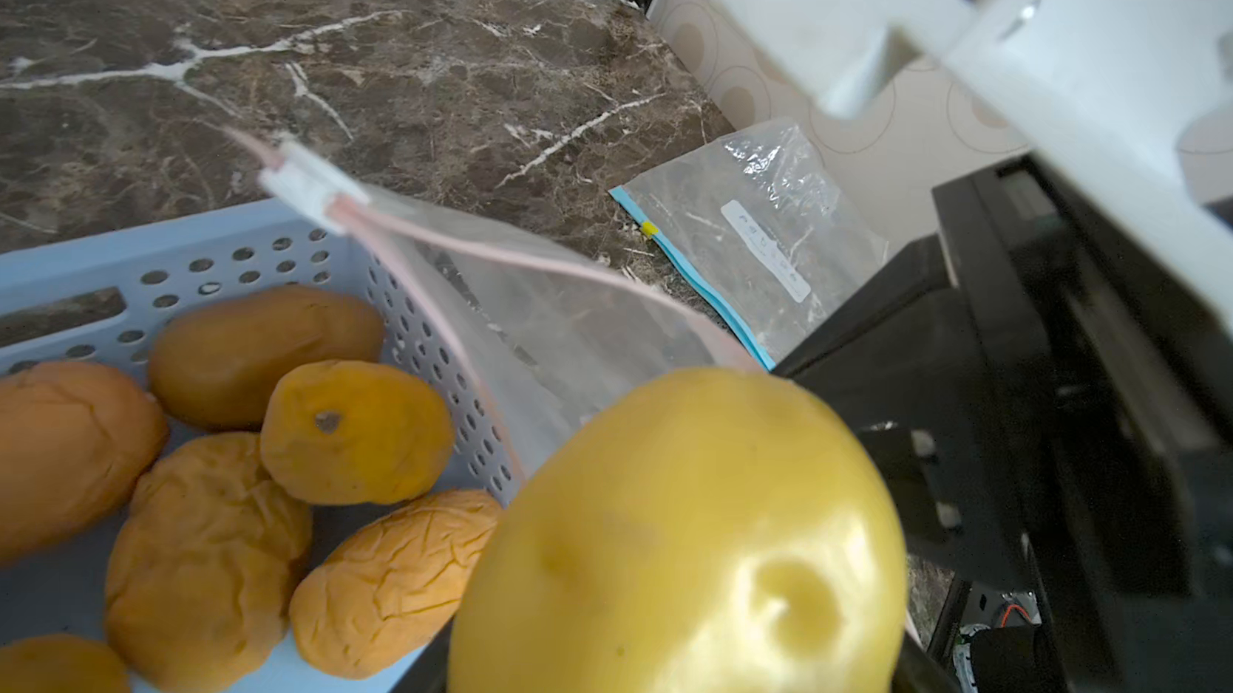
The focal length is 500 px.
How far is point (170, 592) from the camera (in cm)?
17.1
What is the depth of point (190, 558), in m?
0.17
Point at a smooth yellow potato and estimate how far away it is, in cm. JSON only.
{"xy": [678, 584], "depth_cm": 6.0}
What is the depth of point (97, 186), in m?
0.26
